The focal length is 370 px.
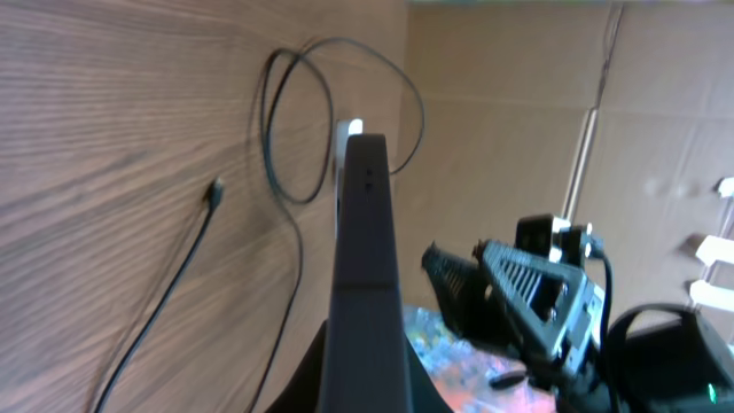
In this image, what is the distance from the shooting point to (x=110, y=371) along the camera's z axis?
273mm

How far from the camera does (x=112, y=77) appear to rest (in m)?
0.242

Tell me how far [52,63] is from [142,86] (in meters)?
0.058

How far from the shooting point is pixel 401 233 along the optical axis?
1.074m

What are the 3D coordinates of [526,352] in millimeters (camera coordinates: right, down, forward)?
(109, 99, 254)

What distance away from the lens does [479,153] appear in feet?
3.074

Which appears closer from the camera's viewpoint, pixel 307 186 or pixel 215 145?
pixel 215 145

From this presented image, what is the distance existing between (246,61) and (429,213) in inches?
29.21

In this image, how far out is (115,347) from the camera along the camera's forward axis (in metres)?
0.273

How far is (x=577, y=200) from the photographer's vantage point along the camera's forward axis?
89.0cm

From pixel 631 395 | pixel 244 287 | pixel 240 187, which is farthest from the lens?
pixel 244 287

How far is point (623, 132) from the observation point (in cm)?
82.0

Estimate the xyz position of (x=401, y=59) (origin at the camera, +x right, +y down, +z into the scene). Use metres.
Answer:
(0.082, -0.358, 0.896)

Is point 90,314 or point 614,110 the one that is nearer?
point 90,314

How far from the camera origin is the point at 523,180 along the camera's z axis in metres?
0.919

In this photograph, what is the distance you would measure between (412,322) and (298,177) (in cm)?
79.7

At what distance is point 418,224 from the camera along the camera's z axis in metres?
1.049

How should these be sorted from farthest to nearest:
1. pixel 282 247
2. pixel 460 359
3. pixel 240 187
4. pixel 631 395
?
pixel 460 359 > pixel 282 247 > pixel 240 187 > pixel 631 395

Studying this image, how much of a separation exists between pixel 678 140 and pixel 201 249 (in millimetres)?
951

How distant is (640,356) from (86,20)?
443mm

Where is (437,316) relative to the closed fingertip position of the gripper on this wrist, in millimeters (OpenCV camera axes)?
(210, 292, 1022)

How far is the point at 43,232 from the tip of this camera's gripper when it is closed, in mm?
226

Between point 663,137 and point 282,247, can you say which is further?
point 663,137

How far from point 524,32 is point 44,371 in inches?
37.67

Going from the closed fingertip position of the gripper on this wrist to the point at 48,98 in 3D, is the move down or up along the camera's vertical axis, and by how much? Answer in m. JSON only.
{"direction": "up", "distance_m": 0.096}

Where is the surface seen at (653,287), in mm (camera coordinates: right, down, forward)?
(687, 192, 888)

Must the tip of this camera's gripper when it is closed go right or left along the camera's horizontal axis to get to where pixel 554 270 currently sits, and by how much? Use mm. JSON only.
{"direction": "right", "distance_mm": 132}
